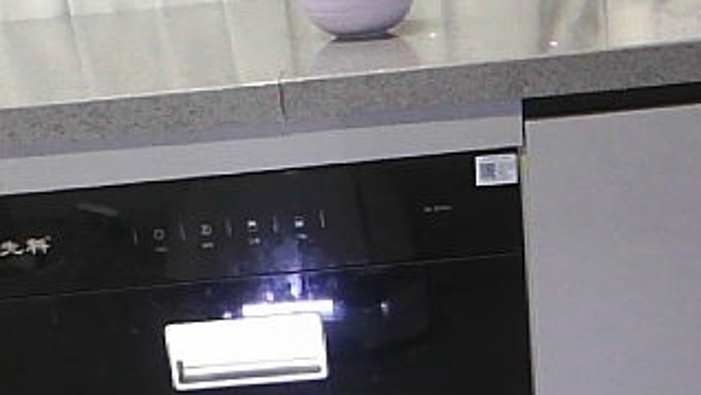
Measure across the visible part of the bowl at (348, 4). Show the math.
True size ≈ 11.5 cm
Edges: (303, 4), (411, 4)
Apparent size = 411 − 303 = 108 px
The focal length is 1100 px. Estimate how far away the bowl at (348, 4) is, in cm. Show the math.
Distance = focal length × true size ÷ apparent size = 1100 × 11.5 ÷ 108 = 117.1 cm
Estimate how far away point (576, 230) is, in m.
1.077
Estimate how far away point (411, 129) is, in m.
1.047
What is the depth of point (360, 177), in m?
1.068
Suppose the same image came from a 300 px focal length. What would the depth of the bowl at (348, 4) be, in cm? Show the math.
Distance = focal length × true size ÷ apparent size = 300 × 11.5 ÷ 108 = 31.9 cm
